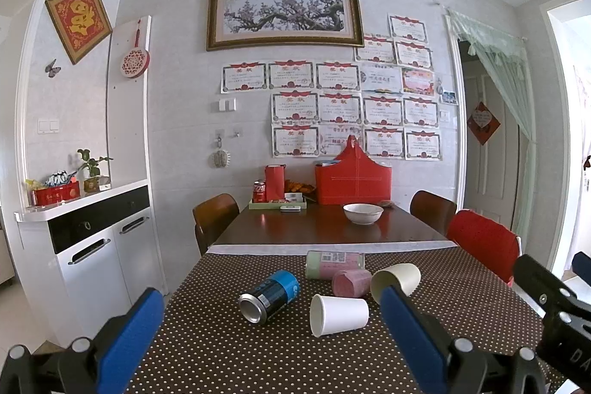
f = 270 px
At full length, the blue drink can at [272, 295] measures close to 4.8in.
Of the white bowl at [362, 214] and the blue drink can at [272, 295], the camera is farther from the white bowl.
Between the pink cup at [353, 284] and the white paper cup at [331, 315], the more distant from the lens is the pink cup.
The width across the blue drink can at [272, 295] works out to 2.3in.
